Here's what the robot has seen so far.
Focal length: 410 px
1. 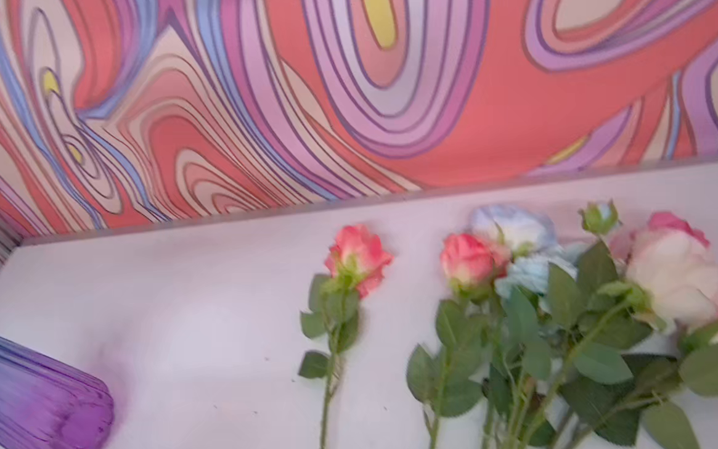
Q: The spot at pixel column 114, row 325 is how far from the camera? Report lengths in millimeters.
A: 520
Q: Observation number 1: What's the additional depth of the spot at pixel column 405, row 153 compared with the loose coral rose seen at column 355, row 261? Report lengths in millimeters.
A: 110
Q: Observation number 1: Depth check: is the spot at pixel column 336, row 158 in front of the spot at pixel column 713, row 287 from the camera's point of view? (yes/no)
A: no
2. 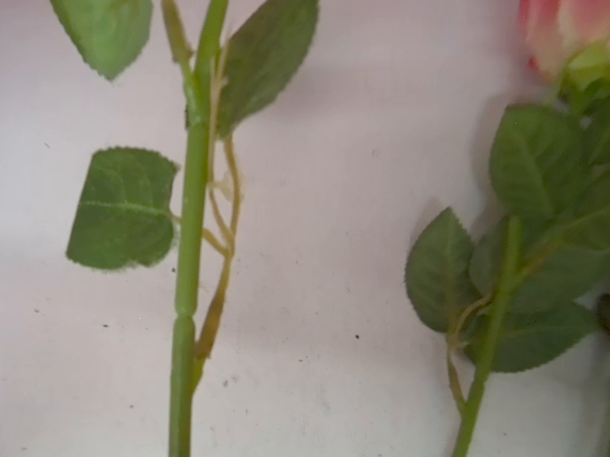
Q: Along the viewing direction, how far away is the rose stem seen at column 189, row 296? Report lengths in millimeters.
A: 95
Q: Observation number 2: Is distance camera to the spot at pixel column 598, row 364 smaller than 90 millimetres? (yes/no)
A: no
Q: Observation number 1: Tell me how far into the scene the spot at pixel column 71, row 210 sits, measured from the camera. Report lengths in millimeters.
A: 670
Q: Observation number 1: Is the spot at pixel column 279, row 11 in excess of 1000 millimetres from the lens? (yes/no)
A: no
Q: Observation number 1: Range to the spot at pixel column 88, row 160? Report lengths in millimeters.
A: 605
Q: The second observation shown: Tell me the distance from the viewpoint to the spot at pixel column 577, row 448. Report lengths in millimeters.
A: 200
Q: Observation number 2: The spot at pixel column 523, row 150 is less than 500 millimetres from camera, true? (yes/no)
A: yes
